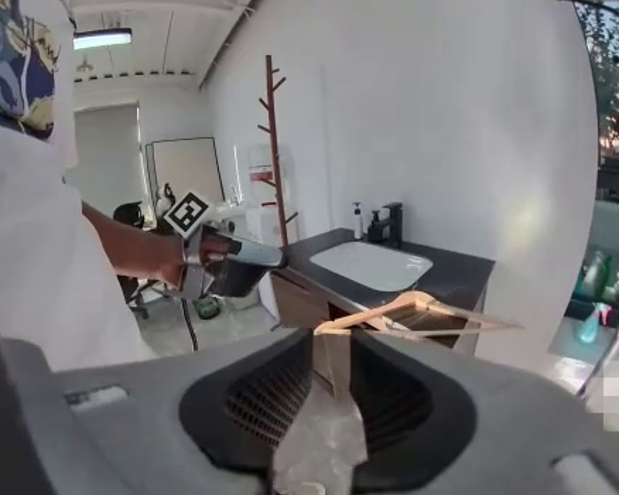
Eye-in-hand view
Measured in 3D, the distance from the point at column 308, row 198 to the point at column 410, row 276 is 35.5 inches.
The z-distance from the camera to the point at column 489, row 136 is 19.1 inches.
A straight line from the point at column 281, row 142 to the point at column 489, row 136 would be 50.4 inches long.
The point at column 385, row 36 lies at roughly 23.8 inches from the camera.
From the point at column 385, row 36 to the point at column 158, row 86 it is 148.7 inches.
